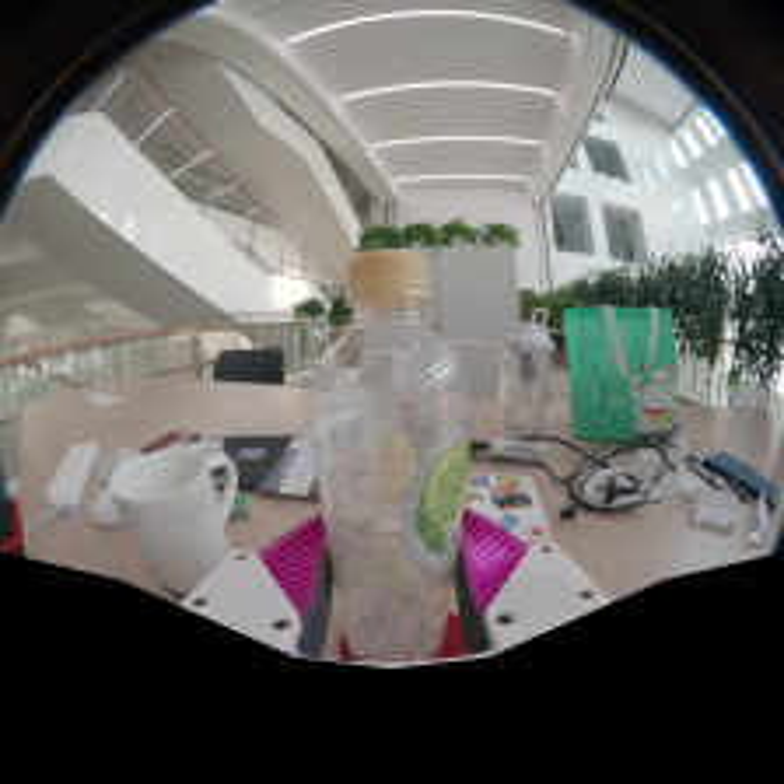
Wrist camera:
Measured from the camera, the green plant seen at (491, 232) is 269cm away.
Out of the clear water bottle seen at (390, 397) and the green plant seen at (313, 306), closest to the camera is the clear water bottle.
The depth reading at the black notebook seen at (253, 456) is 44cm.
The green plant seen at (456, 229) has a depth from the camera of 276cm.
